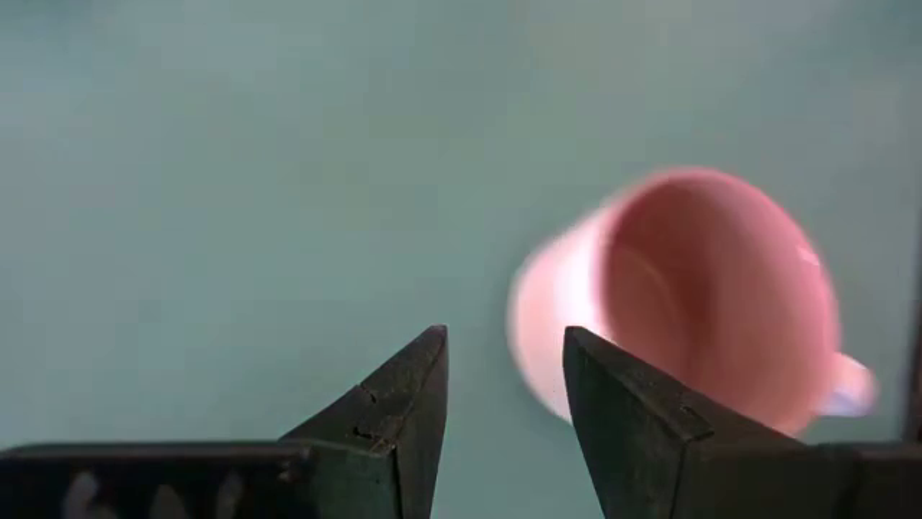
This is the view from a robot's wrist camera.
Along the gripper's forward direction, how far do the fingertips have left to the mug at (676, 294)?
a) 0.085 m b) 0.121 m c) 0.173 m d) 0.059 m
b
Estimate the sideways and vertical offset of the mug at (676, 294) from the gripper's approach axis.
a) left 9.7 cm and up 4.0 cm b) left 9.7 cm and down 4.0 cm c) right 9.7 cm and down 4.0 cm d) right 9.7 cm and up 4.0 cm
c
